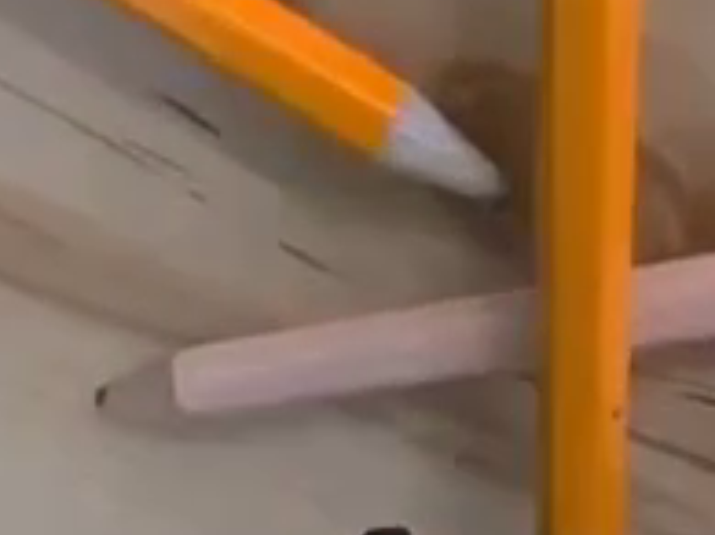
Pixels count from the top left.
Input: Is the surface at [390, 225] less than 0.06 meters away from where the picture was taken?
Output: no
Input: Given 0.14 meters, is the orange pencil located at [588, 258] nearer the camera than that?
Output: yes
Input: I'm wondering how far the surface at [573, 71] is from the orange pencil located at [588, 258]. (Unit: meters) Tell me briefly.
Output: Close to 0.014 meters.
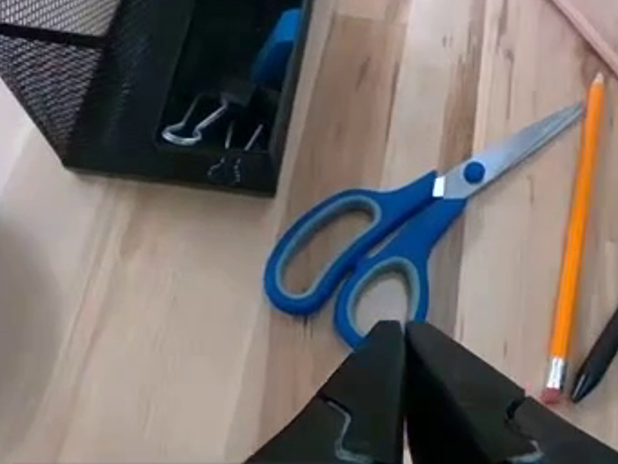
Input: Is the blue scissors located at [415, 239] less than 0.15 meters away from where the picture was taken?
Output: no
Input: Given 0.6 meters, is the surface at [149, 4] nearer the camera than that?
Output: yes
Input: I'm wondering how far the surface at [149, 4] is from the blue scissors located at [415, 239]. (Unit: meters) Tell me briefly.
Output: Close to 0.150 meters.
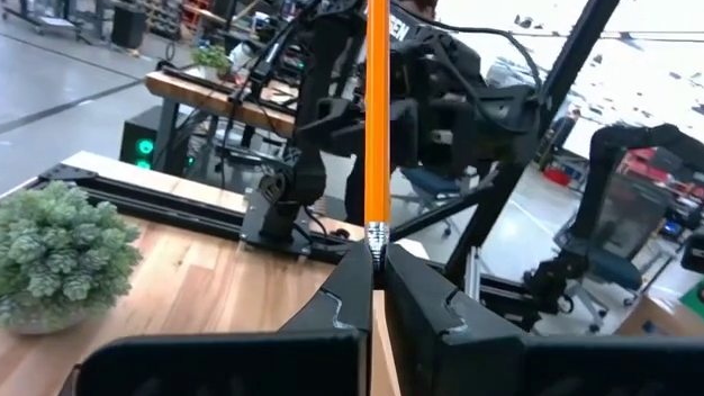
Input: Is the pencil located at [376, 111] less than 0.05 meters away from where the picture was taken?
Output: no
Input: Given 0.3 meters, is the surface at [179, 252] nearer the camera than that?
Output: no
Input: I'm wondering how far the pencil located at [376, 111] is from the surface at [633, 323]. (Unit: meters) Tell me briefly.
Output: Close to 3.299 meters.
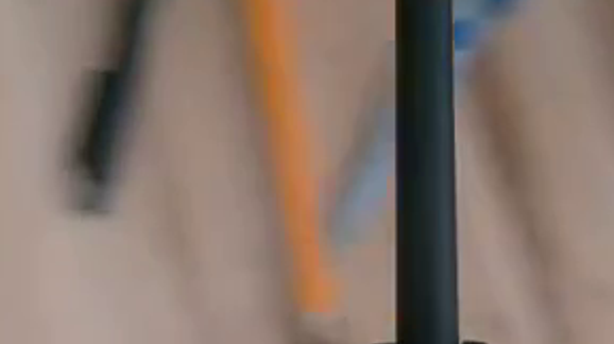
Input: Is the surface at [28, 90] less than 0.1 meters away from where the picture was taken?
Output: no
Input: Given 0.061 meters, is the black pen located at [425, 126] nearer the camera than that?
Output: no
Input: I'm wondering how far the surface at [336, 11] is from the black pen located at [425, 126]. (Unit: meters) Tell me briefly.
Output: Close to 0.123 meters.
